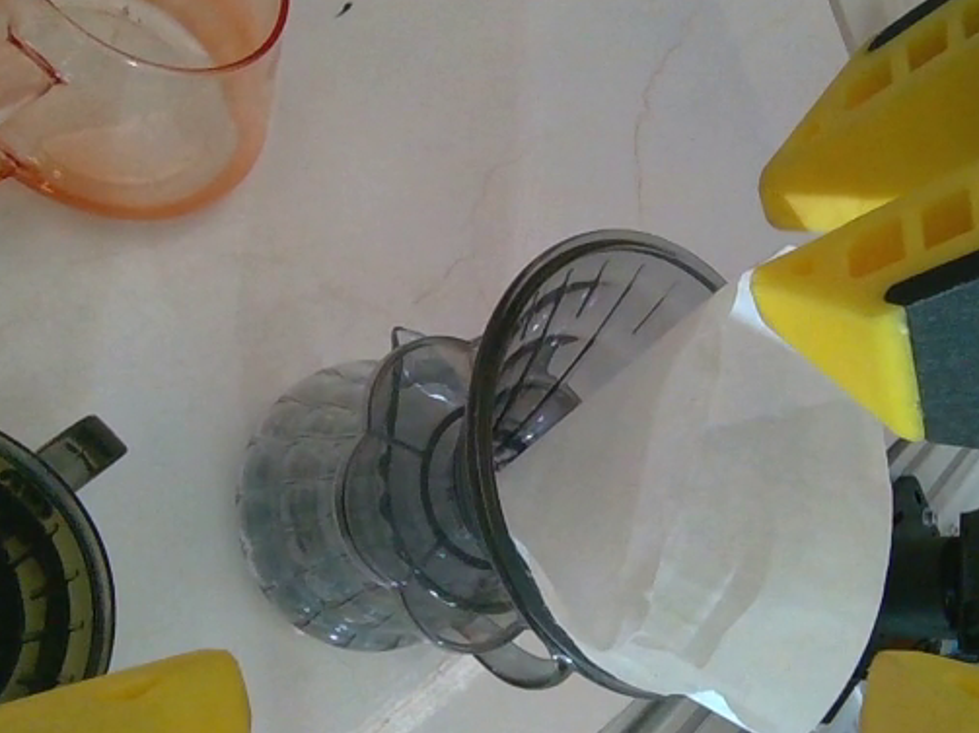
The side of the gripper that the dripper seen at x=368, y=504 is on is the left.
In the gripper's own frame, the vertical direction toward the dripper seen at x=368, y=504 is down.
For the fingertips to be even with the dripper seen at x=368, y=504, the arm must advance 103 millimetres.
